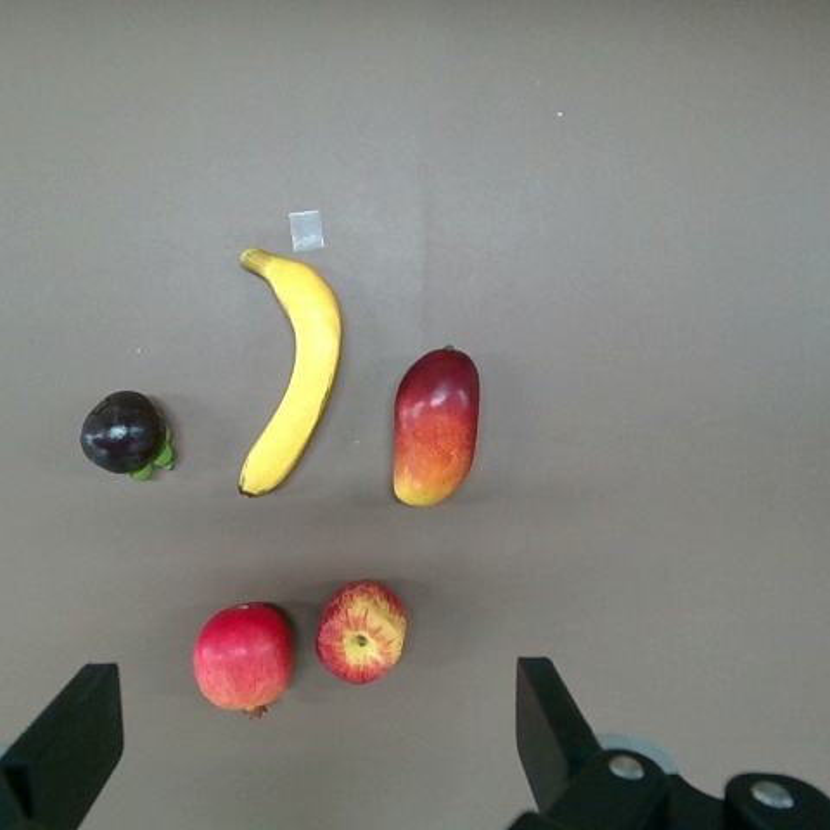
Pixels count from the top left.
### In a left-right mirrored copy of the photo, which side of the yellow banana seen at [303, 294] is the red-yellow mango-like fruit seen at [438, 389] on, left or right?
left

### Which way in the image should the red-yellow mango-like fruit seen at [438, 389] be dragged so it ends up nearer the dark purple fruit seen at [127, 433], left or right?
left

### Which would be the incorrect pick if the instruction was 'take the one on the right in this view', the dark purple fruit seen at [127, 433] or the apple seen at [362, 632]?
the dark purple fruit

